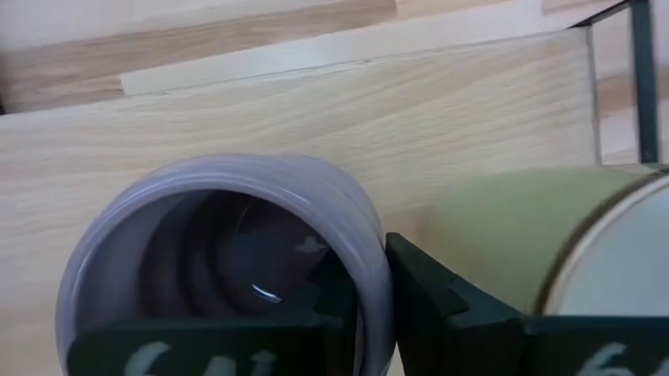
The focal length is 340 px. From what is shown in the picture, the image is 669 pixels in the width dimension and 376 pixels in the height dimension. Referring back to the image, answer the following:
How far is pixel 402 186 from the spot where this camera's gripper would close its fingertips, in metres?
0.096

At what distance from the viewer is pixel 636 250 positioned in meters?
0.087

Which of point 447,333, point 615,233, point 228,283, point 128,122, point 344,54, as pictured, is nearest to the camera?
point 447,333

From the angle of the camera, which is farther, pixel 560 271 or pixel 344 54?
pixel 344 54

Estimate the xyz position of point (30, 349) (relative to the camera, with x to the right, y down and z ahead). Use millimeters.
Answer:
(-169, 87, 185)

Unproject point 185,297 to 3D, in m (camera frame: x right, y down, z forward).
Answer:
(-0.055, 0.038, 0.122)

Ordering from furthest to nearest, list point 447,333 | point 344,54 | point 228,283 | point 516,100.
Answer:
point 344,54, point 516,100, point 228,283, point 447,333

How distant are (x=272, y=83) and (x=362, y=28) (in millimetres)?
186

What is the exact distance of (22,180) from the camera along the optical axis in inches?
6.90

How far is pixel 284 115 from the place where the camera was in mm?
187

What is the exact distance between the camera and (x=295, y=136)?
0.189m

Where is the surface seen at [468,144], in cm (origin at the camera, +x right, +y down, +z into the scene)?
(7.7, -2.8, 20.0)

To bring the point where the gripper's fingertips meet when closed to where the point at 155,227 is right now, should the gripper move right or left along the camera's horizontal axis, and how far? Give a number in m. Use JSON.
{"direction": "left", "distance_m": 0.068}

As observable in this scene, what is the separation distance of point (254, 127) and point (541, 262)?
0.488ft

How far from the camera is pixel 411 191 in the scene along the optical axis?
7.85 inches

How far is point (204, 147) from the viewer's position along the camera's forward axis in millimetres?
184

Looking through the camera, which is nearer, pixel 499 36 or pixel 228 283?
pixel 228 283

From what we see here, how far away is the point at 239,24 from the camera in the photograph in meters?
0.317

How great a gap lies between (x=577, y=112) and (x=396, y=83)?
0.378 ft

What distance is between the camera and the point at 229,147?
186mm

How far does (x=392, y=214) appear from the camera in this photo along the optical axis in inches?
7.86

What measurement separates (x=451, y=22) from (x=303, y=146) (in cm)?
24.6

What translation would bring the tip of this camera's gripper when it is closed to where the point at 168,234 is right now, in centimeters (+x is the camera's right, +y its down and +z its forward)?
(-6.8, -0.4, 0.6)

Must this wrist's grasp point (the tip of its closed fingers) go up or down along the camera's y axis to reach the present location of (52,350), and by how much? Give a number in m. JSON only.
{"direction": "down", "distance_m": 0.069}

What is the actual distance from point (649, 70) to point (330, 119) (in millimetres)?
166

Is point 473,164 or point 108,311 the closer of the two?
point 108,311

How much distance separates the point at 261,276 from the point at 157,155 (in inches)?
3.68
